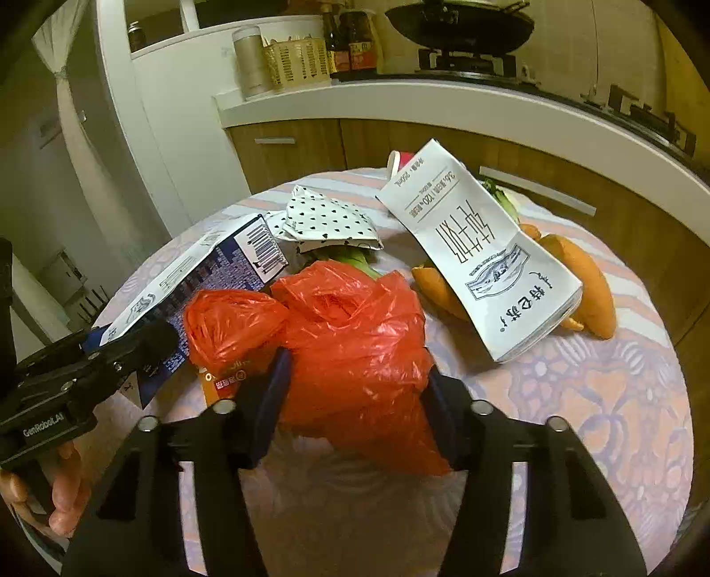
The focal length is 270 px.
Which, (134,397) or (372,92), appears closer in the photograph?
(134,397)

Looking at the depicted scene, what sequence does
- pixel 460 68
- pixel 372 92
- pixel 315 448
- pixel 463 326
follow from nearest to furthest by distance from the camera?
pixel 315 448 → pixel 463 326 → pixel 372 92 → pixel 460 68

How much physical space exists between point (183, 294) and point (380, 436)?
0.114 metres

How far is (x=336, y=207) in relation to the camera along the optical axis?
0.195m

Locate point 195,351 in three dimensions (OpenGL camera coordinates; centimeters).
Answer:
(-6.5, -2.6, -9.7)

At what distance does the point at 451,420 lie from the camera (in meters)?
0.073

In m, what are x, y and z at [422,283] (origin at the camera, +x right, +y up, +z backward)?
(0.039, 0.003, -0.156)

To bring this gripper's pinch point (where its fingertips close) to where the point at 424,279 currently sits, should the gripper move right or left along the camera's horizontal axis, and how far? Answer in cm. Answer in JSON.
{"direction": "right", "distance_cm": 3.9}

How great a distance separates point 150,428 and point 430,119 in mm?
346

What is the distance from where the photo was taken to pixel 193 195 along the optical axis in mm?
583

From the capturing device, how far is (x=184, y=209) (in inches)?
22.81

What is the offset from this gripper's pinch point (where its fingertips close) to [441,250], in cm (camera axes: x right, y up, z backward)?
(4.8, 5.8, -1.9)

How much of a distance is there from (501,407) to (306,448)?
0.335ft

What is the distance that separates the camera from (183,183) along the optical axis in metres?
0.551

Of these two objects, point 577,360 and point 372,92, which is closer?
point 577,360

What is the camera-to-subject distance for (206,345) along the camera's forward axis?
9.7cm

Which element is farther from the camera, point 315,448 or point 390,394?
point 315,448

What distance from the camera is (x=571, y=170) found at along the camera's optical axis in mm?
193

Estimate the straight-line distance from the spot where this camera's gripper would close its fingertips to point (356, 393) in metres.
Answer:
0.042

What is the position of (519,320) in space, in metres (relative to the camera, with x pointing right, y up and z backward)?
(0.075, -0.014, -0.107)

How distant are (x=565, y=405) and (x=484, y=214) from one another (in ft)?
0.386

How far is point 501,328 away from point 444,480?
0.076m

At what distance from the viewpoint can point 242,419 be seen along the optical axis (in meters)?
0.071

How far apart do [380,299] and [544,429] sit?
0.259 ft

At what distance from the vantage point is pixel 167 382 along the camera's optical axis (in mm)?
152

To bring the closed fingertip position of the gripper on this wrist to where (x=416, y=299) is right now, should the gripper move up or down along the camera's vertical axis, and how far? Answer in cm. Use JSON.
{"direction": "up", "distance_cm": 3.2}

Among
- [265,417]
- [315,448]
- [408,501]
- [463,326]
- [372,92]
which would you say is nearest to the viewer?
[265,417]
